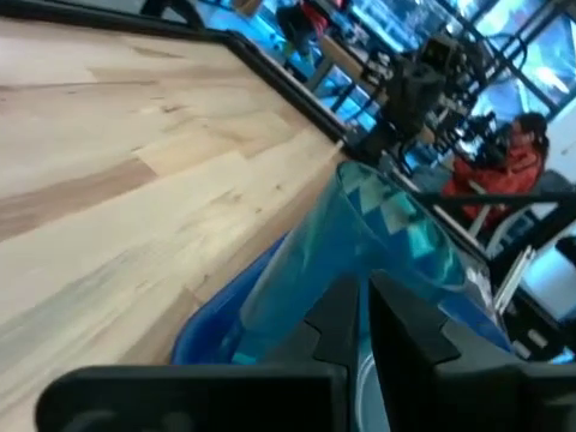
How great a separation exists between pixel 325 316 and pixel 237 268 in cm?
28.4

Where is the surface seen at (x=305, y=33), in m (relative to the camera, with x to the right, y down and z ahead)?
(0.201, -2.031, 4.321)

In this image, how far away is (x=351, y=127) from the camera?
0.852 m

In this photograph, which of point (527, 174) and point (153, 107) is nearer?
point (153, 107)

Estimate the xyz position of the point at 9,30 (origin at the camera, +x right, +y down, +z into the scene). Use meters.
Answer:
(-0.271, -0.181, 0.407)

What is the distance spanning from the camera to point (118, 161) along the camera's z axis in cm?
36.4

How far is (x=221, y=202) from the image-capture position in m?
0.411

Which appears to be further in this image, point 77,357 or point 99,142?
point 99,142

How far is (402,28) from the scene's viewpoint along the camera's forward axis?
158.55 inches

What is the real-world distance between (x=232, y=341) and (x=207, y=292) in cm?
8.0

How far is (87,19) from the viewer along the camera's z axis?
0.504 meters

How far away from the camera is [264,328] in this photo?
8.60 inches

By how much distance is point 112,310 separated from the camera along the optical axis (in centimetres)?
25.7

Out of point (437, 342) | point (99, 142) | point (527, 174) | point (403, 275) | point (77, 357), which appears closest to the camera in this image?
point (437, 342)

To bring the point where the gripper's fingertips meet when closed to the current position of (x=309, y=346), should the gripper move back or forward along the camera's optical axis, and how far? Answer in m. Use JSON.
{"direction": "back", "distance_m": 0.044}

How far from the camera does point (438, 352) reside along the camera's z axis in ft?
0.194

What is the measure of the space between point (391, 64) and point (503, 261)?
458mm

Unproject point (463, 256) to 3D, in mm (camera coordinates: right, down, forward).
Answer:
(360, 82, 761)

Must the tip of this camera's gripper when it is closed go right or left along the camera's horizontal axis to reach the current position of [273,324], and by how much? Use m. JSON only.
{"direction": "left", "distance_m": 0.029}

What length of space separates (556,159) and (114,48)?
464.9cm

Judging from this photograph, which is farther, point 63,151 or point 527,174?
point 527,174

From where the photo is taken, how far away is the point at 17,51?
1.287 feet

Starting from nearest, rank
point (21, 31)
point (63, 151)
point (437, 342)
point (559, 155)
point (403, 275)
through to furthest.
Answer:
point (437, 342) < point (403, 275) < point (63, 151) < point (21, 31) < point (559, 155)

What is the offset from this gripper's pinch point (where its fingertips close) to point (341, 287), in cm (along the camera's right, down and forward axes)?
(-0.8, -0.3, -1.7)

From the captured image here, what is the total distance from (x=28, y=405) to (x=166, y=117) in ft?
1.120

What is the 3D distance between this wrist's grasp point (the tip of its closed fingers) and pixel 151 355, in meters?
0.190

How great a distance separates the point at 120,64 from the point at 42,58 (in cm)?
9.8
